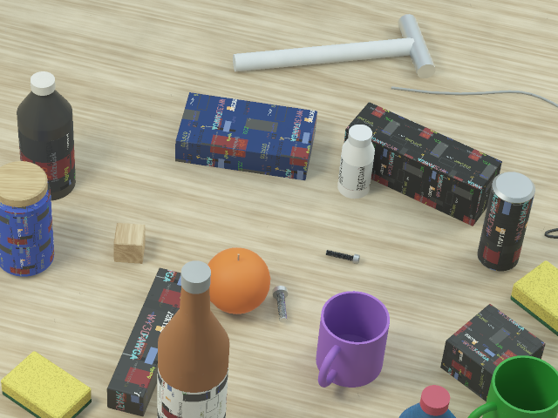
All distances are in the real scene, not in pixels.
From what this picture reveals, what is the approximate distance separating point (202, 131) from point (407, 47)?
0.35 m

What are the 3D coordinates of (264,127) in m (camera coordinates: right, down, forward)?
(-0.019, -0.108, 2.203)

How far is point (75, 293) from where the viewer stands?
6.685 feet

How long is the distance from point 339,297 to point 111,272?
11.88 inches

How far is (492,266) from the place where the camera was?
6.870ft

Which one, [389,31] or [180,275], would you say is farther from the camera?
[389,31]

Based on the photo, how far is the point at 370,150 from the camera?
2.13 m

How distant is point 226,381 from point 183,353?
8.4cm

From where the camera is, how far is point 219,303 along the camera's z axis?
2.00 m

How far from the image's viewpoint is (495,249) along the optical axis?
2.07 meters

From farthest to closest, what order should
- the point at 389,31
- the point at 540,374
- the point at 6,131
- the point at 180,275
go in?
the point at 389,31 → the point at 6,131 → the point at 180,275 → the point at 540,374

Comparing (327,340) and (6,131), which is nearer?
(327,340)

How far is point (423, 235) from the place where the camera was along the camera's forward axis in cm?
213.8

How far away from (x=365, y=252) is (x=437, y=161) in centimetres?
15.0

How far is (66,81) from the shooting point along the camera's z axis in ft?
7.55

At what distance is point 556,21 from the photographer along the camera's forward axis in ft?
8.04

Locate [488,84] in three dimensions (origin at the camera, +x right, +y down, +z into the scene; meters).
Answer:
(0.296, -0.176, 2.346)
